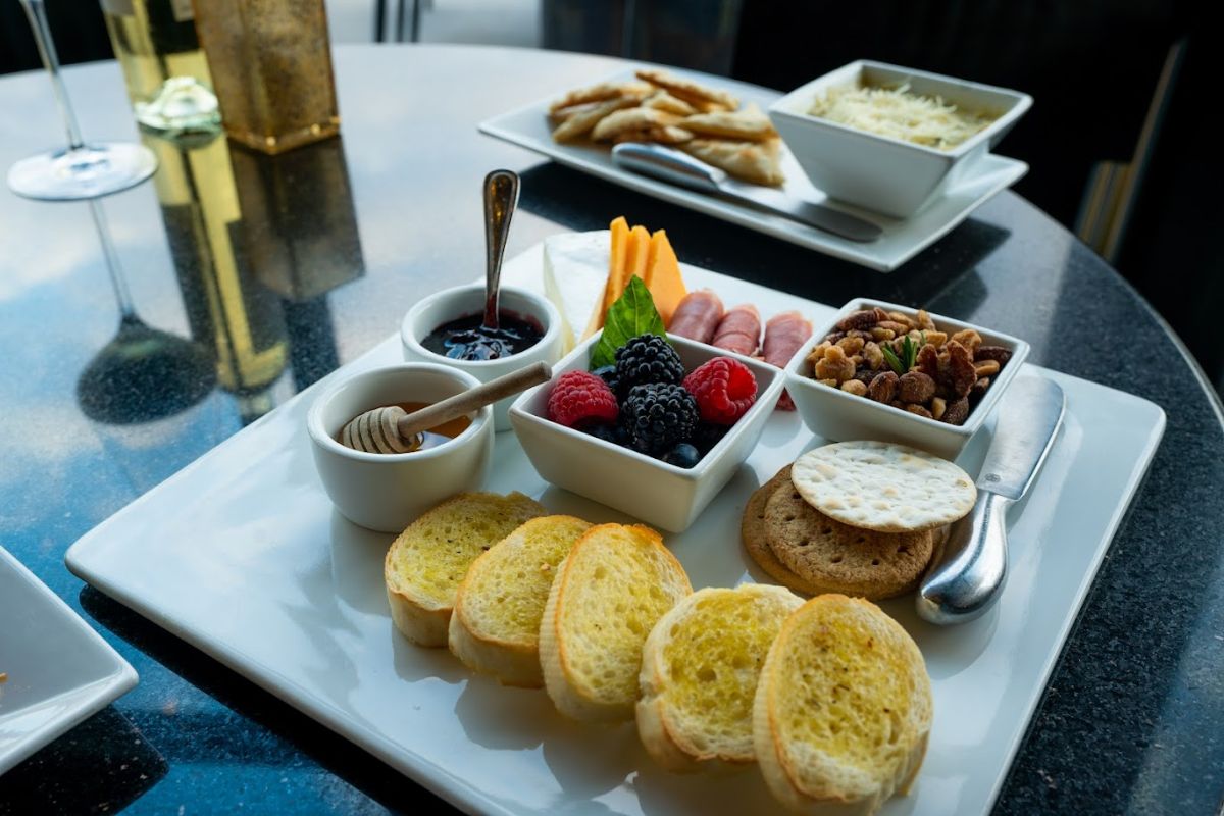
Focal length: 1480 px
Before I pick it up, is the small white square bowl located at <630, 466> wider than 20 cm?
no
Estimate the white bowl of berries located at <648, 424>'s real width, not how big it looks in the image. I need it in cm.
9.9 cm or so.
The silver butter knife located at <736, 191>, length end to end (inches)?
5.9 in.
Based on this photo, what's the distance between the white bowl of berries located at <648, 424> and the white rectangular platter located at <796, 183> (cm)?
They're about 30.2 cm apart.
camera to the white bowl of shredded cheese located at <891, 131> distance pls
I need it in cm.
That's 77.0 cm.
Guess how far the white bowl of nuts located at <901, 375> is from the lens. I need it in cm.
Its depth is about 59.1 cm.
